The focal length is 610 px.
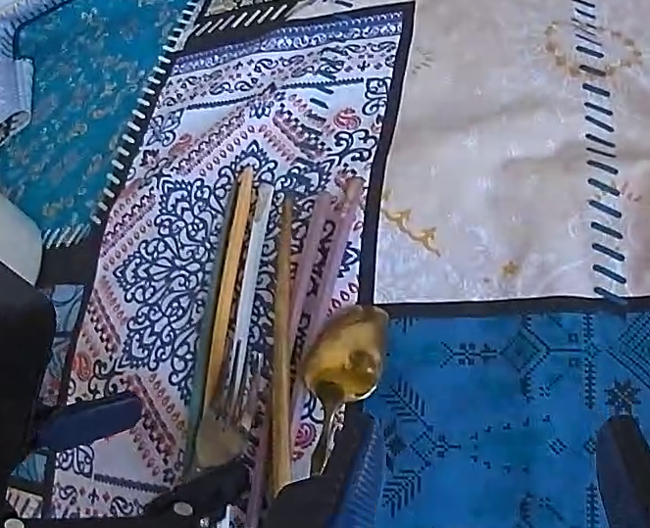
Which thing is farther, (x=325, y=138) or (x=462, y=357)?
(x=325, y=138)

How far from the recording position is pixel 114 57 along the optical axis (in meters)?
0.446

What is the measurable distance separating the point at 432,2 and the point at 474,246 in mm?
167

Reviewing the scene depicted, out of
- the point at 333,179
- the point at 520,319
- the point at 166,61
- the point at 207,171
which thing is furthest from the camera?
the point at 166,61

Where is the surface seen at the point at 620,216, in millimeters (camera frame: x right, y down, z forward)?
(124, -21, 235)

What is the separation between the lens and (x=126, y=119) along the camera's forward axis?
0.396 m

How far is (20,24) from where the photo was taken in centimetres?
50.1

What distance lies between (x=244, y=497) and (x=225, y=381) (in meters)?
0.054

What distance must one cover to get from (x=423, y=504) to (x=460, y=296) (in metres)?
0.087

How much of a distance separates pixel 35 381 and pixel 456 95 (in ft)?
0.796

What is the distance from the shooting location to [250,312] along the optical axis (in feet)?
0.930

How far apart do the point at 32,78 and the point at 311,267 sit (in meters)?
0.385

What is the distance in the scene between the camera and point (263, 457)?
246mm

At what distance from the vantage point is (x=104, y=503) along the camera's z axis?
10.70 inches

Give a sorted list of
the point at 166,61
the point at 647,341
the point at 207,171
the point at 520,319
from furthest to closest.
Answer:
the point at 166,61, the point at 207,171, the point at 520,319, the point at 647,341

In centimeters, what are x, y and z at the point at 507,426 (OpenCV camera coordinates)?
(6.8, 6.2, 21.7)

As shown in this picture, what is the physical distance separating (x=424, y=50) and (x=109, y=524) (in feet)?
0.916

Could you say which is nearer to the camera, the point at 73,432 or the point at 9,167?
the point at 73,432

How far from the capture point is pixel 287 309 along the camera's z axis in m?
0.265

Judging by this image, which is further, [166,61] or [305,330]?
[166,61]

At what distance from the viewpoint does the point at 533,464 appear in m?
0.207

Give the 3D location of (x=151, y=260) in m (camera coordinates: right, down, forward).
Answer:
(-0.097, -0.003, 0.326)

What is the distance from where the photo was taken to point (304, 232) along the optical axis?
0.290m
